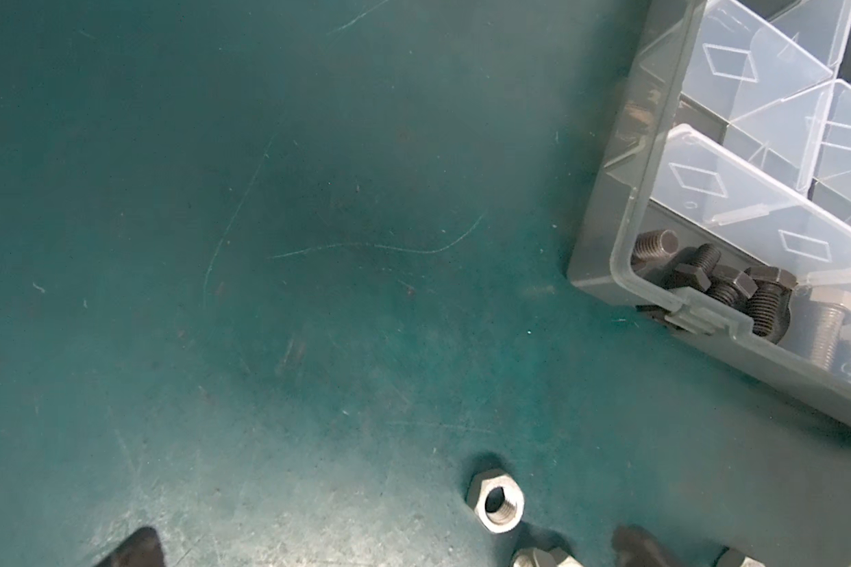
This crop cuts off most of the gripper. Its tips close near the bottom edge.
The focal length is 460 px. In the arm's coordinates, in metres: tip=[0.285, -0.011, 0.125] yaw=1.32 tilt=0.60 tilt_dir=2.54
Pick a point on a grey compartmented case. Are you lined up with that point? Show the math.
Grey compartmented case: pixel (602, 242)
Where the gripper would land if lowered vertically: (322, 443)
Offset right in the image ≈ 0.127 m
Offset up in the image ≈ 0.085 m
Image right, in the arm's axes = (cos(yaw), sin(yaw)) = (cos(1.32), sin(1.32)) = (0.248, 0.969)
Image up, in the arm's axes = (-sin(yaw), cos(yaw)) = (-0.969, 0.248)
Move = offset right × image right + offset up × image up = 0.127 × (0.248, 0.969) + 0.085 × (-0.969, 0.248) = (-0.051, 0.144) m
New position = tip + move = (0.285, -0.011) + (-0.051, 0.144) = (0.234, 0.133) m
Distance to move = √((-0.051)² + 0.144²) = 0.153 m
Lined up (within 0.02 m)? 0.153 ≥ 0.02, so no
